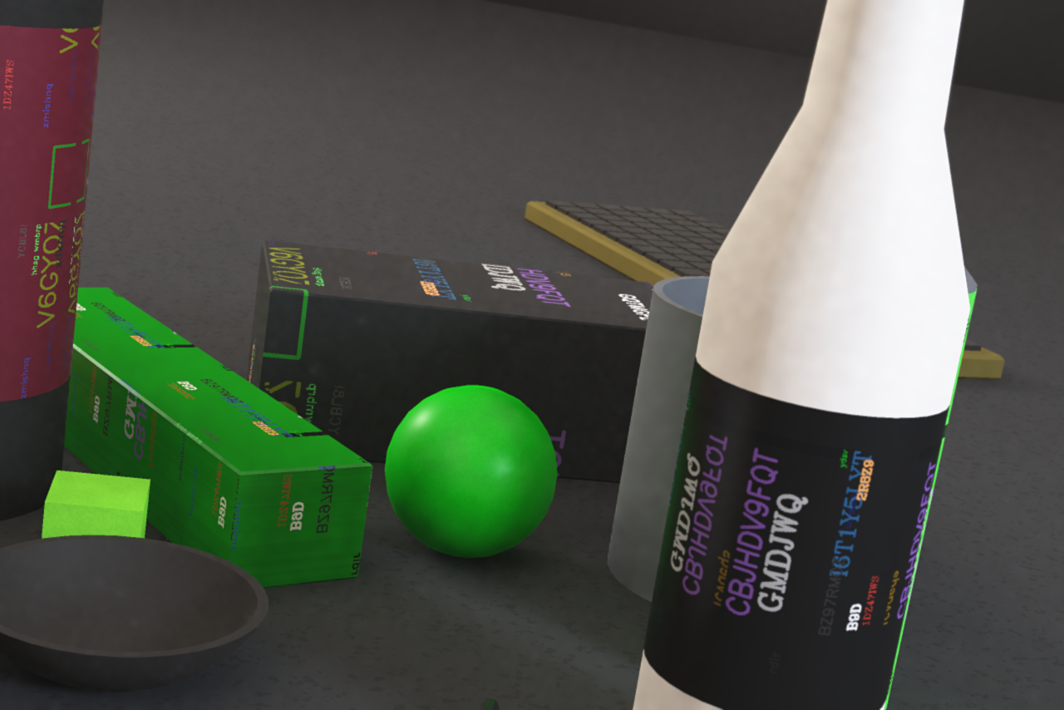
Is the ball at (470, 471) less than 300 millimeters away from where the picture was taken?
no
Tell me if the box at (211, 450) is nearer to the camera than 800 millimeters.
yes
How far back from the lens is the spot at pixel (36, 187)?
542 millimeters
Out of the spot at pixel (1045, 208) and the spot at pixel (578, 653), which one is the farther away?
the spot at pixel (1045, 208)
What's the distance to the spot at pixel (900, 74) from the camera position?
390 millimeters
How far from the camera would you say the spot at pixel (752, 648) is?
410 millimeters
